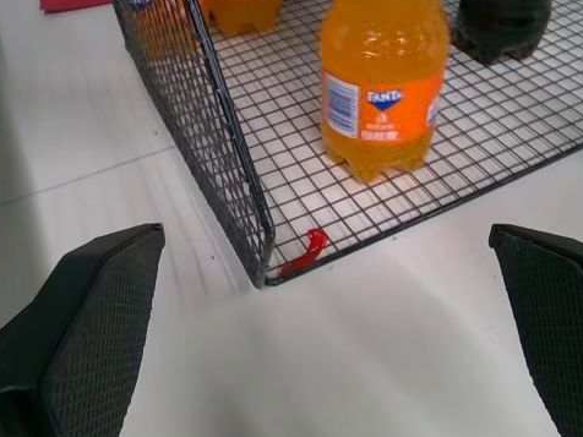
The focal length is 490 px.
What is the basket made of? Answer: Metal
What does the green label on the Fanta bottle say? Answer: The label isn't green; it's orange, with the Fanta name on a blue patch.
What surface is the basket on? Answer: A smooth white surface
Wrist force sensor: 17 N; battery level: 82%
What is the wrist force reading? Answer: 17 N
how far away is the bottle @ (381, 88) from the camera in this shot
Roughly is fine. Answer: 9 in
How far is pixel (88, 313) from where the picture was taken? Roughly is fine. Answer: 3 in
